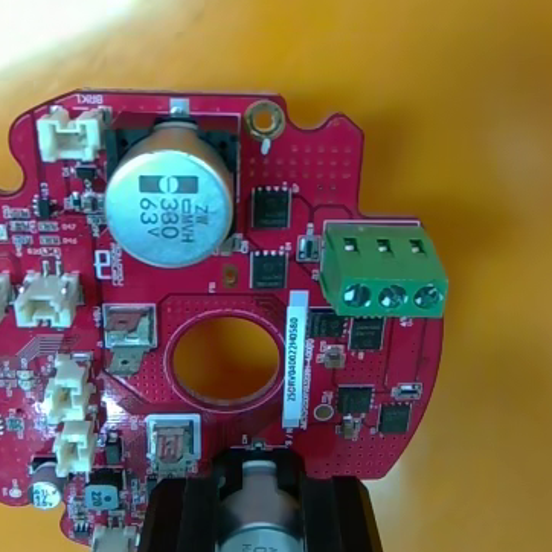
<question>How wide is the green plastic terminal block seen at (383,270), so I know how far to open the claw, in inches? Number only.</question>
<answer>0.7</answer>
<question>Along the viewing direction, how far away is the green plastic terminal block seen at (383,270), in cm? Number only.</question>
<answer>8.7</answer>
